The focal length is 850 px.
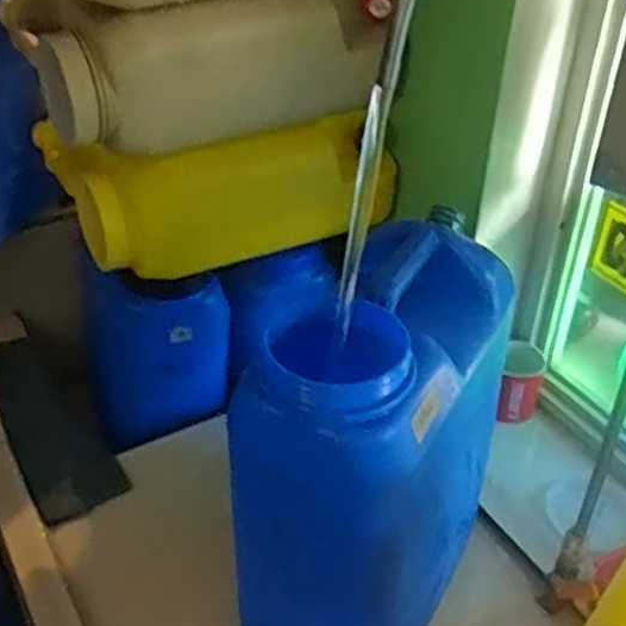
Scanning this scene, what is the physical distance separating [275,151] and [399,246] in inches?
11.95

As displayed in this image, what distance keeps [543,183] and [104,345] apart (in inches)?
25.70

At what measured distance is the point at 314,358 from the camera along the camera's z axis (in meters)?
0.709

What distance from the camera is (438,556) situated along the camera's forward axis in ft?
2.683

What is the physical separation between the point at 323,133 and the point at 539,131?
0.852ft

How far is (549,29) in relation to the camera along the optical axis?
37.39 inches

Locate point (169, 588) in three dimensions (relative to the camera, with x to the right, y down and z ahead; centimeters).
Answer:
(-17.5, 33.7, 102.9)

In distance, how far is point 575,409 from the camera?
1231 millimetres

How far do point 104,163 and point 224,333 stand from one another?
11.27 inches

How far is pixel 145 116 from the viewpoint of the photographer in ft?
2.977

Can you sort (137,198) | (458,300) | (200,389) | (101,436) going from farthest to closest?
1. (101,436)
2. (200,389)
3. (137,198)
4. (458,300)

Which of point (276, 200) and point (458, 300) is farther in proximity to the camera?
point (276, 200)

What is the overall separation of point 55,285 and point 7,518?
14.99 inches

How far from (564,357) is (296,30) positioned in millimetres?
638

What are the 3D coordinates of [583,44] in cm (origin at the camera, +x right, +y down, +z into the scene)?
(30.8, -30.6, 97.4)

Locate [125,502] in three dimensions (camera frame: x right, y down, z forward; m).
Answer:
(-0.236, 0.239, 1.058)

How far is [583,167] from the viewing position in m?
1.043

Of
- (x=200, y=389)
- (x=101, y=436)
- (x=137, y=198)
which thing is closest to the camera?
(x=137, y=198)

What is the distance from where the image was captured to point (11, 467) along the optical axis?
43.07 inches

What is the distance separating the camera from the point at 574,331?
4.394ft

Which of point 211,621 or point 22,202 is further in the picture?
point 22,202

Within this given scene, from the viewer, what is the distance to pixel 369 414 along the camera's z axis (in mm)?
635

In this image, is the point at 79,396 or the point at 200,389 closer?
the point at 200,389
